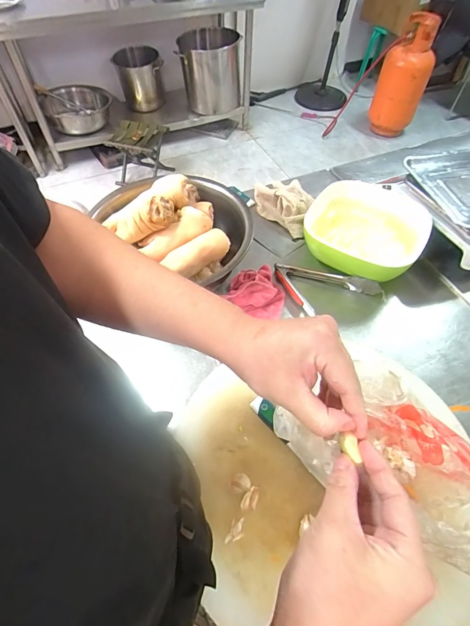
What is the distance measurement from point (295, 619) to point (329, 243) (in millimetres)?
643

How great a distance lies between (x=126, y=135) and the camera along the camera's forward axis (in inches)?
90.06

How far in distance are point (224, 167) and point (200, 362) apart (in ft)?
7.489

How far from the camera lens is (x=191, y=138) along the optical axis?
8.645ft

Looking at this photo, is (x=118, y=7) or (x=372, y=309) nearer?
(x=372, y=309)

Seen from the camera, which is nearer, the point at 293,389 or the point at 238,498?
the point at 293,389

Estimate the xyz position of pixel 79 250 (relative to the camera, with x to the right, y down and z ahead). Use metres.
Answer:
(-0.140, -0.056, 0.316)

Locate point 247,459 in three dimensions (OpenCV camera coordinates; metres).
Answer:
(0.020, 0.223, 0.534)

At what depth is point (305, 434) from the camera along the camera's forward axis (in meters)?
0.414

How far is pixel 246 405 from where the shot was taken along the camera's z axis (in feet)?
1.908

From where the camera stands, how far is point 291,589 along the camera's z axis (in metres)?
0.214

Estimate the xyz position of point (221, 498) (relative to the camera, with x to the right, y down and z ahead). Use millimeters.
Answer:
(-19, 264, 501)

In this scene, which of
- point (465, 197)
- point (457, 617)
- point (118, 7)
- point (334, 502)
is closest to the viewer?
point (334, 502)

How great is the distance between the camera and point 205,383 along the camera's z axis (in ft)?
2.086

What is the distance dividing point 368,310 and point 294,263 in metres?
0.193

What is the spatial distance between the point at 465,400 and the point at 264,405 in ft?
1.216

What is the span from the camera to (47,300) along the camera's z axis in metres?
0.222

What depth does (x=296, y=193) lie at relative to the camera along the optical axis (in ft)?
3.023

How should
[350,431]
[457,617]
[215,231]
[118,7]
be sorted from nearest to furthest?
[350,431] → [457,617] → [215,231] → [118,7]

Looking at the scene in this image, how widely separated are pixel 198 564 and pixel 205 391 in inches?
12.32

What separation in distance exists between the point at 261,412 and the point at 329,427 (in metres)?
0.302

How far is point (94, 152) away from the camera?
249.0 cm

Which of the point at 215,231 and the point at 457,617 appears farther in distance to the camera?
the point at 215,231
